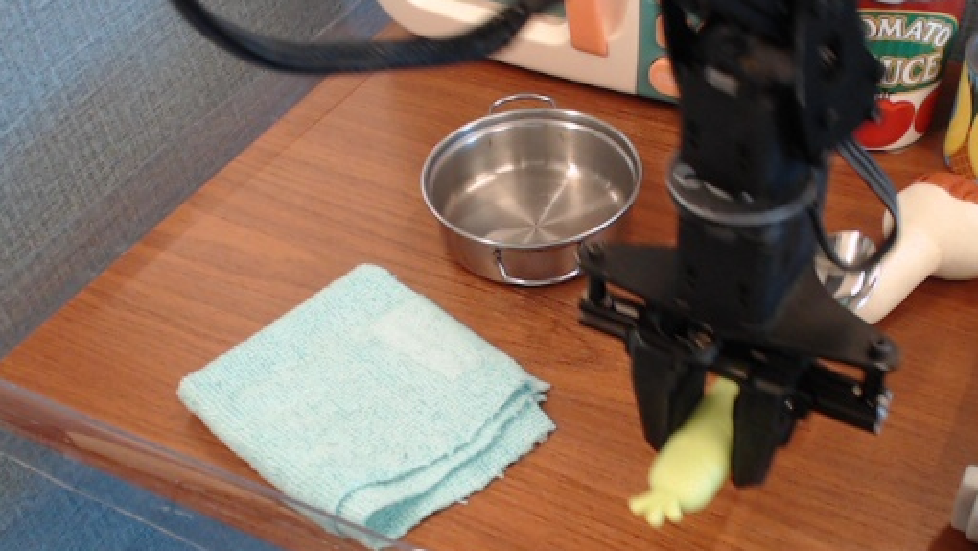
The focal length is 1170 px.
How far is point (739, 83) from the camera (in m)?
0.283
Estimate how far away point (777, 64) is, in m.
0.289
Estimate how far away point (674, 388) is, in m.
0.370
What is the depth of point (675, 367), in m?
0.360
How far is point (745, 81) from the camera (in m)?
0.283
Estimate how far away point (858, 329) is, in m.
0.335
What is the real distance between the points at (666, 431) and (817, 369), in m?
0.056
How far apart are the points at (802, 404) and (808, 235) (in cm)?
5.0
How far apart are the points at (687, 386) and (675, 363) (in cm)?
2.6
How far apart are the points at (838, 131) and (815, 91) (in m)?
0.024
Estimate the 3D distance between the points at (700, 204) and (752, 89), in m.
0.036
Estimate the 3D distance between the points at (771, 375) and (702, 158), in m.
0.073
